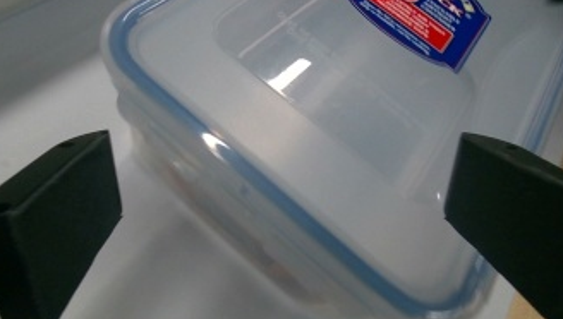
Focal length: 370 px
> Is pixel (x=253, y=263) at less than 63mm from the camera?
No.
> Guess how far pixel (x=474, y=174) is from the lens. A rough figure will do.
85mm.
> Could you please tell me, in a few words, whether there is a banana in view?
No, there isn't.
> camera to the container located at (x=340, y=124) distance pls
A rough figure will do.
112mm.
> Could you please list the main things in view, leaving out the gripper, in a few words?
Clear lidded container, white surface
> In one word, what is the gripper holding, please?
Nothing
